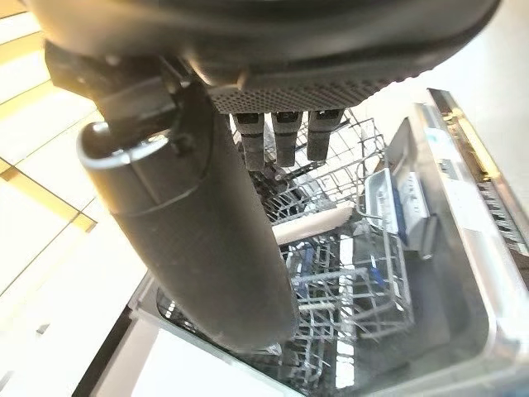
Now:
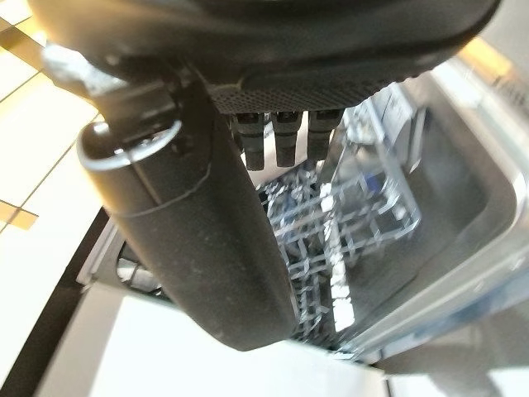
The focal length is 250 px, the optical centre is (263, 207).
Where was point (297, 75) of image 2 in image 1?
on the gripper
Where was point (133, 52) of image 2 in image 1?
on the gripper
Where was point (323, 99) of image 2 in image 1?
on the gripper
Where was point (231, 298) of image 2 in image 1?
on the gripper
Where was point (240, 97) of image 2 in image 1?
on the gripper
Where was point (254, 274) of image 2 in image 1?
on the gripper
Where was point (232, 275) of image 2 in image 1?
on the gripper
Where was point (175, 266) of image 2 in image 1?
on the gripper
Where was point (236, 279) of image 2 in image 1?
on the gripper
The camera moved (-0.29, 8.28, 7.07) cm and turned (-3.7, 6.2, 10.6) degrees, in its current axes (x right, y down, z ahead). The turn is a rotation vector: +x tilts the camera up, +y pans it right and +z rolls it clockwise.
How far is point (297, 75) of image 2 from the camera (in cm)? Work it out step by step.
Match in image 1: it moves with the camera, so can't triangulate
Estimated depth ≈ 5.5 cm
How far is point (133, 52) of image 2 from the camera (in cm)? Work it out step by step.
Match in image 1: it moves with the camera, so can't triangulate
Estimated depth ≈ 4.5 cm
